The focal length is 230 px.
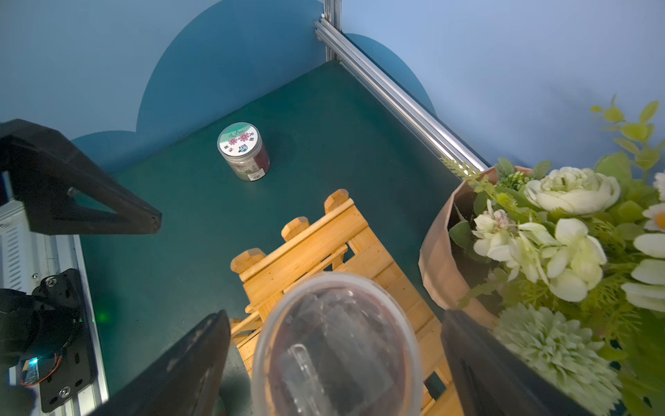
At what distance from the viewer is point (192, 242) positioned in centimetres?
46.6

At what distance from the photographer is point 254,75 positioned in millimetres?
588

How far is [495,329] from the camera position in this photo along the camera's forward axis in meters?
0.183

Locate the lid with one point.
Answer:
(337, 345)

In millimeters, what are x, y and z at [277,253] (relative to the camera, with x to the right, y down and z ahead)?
(-41, 40, 172)

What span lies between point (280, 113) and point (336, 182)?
24.7 cm

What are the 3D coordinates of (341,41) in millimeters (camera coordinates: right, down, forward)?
(22, -358, 582)

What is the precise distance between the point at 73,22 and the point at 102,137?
0.213 meters

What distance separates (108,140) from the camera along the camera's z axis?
1.671 feet

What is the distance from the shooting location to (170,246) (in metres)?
0.464

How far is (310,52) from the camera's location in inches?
24.89

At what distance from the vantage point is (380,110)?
60.3 centimetres

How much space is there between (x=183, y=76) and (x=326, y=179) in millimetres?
372

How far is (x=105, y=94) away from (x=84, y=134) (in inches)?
3.86

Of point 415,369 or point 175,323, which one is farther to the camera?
point 175,323

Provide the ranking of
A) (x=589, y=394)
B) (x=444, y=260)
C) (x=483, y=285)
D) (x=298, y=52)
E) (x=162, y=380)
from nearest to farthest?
(x=162, y=380), (x=589, y=394), (x=483, y=285), (x=444, y=260), (x=298, y=52)

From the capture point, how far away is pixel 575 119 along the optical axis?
31.0cm

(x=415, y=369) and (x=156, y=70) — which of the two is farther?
(x=156, y=70)
